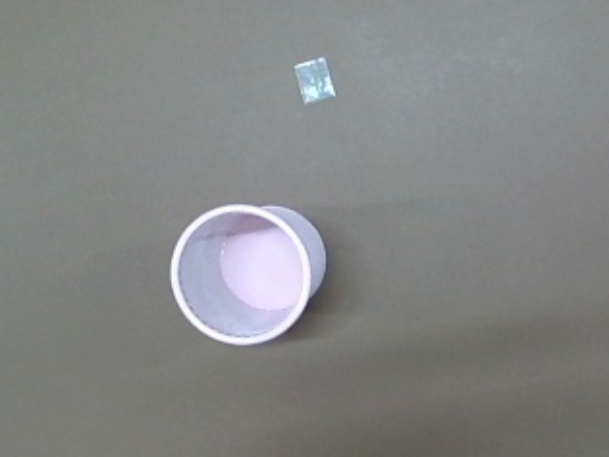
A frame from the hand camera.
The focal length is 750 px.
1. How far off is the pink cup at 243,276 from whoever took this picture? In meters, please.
0.59m
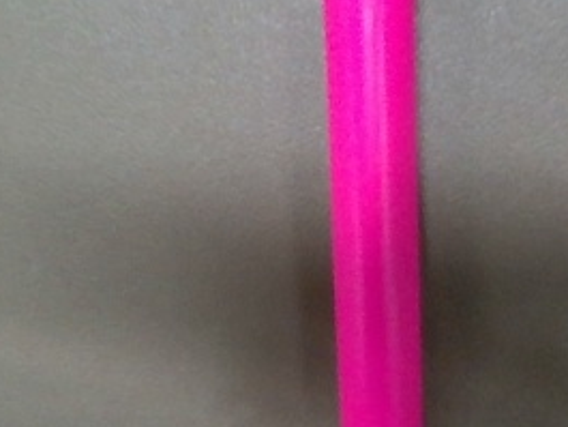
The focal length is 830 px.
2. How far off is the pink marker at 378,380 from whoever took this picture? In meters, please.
0.14m
